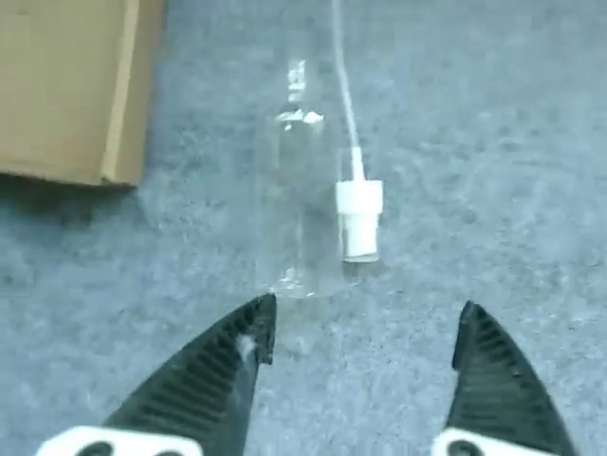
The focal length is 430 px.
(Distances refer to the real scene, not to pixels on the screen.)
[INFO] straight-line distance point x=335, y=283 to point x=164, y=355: 9.7 centimeters
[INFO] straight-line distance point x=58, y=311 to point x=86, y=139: 8.8 centimeters
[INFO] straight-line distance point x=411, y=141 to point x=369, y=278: 7.8 centimeters
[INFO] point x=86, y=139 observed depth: 21.4 centimeters
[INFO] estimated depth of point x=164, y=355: 22.3 centimeters
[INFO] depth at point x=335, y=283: 22.9 centimeters
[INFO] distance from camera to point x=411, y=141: 23.2 centimeters
